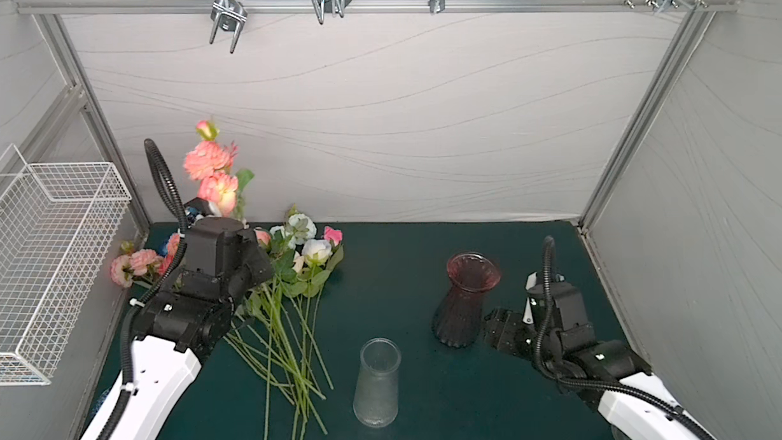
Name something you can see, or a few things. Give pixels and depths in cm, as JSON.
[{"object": "red ribbed glass vase", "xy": [459, 326], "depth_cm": 95.0}]
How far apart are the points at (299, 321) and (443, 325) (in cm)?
31.3
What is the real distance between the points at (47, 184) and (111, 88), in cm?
29.3
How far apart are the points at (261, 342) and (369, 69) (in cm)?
60.4
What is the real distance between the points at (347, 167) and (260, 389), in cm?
56.1
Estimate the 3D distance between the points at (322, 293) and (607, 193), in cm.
76.4
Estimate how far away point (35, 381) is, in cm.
60.1
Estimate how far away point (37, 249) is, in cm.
75.8
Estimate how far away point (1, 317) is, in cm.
67.5
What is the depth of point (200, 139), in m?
0.74
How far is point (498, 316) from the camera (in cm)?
74.9
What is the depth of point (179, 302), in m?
0.51
